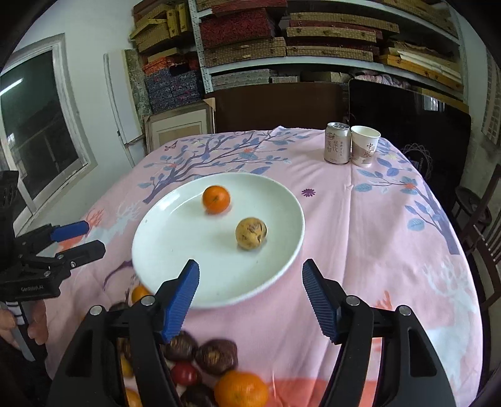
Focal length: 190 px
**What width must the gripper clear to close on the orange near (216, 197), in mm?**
45

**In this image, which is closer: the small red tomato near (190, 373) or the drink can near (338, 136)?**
small red tomato

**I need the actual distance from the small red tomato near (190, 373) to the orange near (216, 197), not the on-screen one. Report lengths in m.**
0.250

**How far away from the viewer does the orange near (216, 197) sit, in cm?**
30.4

